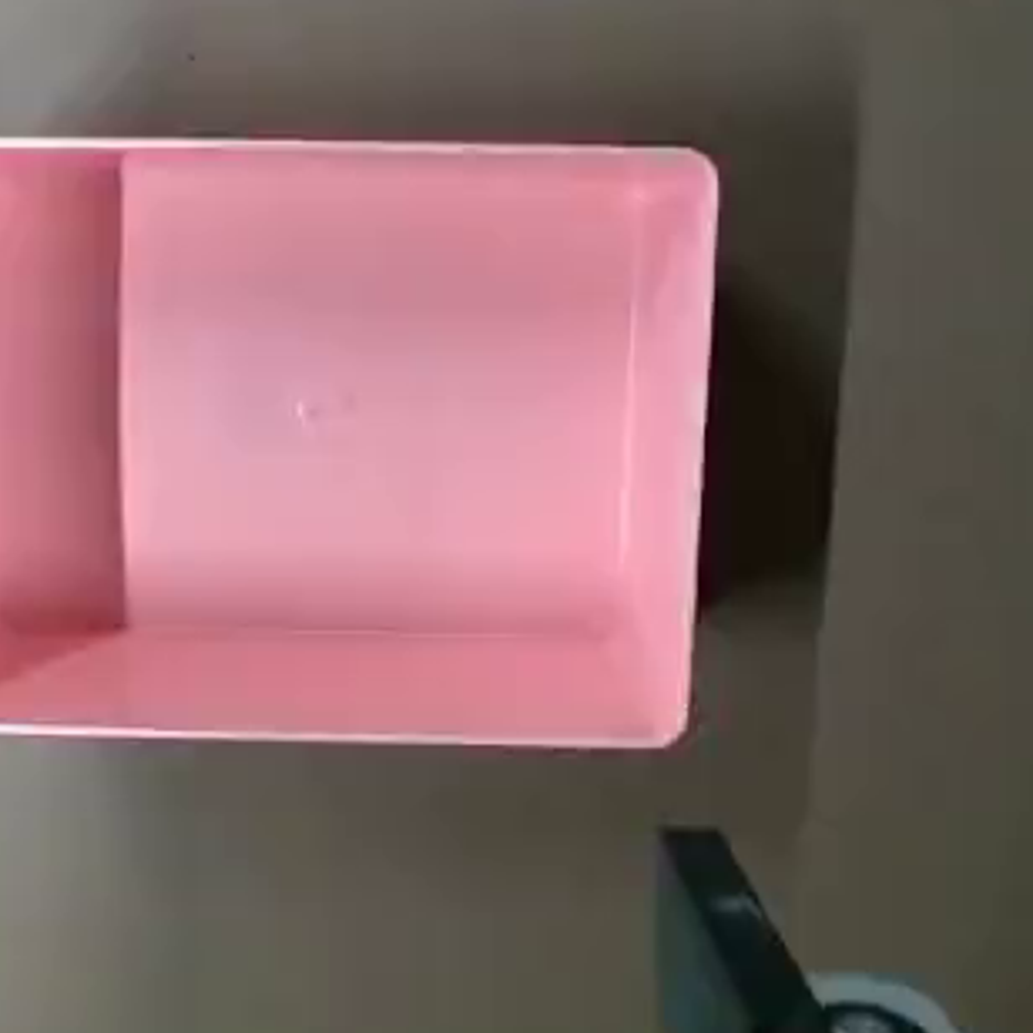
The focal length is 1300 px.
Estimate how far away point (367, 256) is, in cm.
59.5
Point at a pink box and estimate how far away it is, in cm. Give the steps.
Position in the image: (300, 441)
Endpoints: (290, 735), (300, 145)
Size in pixels = sqrt((300 - 290)^2 + (735 - 145)^2) = 590 px
Physical size: about 26.0 cm
Depth = focal length * physical size / size in pixels = 1300 * 26.0 / 590 = 57.3 cm
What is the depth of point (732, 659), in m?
0.626
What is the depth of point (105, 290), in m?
0.600
